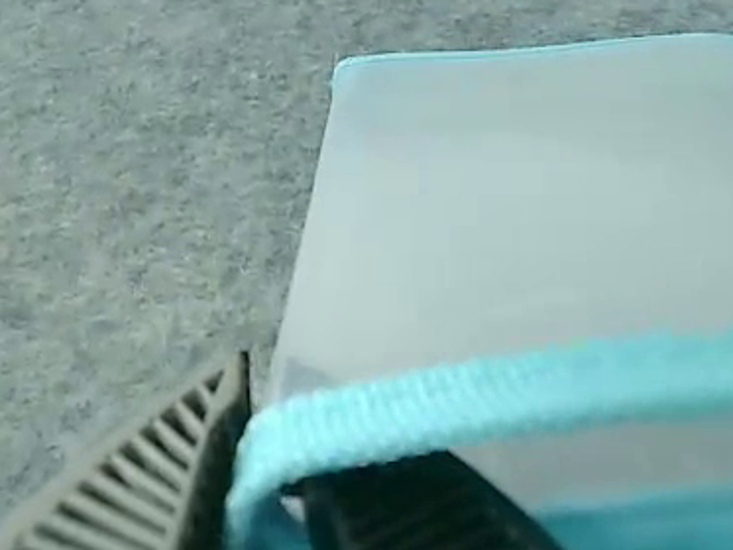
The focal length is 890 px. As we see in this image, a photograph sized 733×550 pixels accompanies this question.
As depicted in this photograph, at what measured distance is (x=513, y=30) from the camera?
0.33 m

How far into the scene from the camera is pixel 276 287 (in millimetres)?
270

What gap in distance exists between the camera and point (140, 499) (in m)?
0.10

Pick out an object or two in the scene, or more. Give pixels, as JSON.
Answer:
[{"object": "pouch", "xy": [606, 207]}]

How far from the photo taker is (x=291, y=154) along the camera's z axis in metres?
0.31

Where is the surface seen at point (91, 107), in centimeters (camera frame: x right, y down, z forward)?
(-10.7, -6.5, 34.1)

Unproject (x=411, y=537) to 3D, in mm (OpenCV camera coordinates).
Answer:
(5, 27, 94)

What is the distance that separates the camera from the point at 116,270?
285mm

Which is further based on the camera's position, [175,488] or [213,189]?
[213,189]

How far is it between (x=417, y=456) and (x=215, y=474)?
2.4cm

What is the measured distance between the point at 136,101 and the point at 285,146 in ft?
0.23

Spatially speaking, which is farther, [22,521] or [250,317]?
[250,317]

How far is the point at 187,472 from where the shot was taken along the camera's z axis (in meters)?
0.10

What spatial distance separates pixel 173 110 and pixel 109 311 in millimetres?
93

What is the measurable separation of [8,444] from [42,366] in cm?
2.6

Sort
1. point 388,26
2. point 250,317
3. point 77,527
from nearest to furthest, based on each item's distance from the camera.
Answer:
point 77,527
point 250,317
point 388,26

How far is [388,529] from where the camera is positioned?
95mm

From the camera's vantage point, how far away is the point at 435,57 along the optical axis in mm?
300
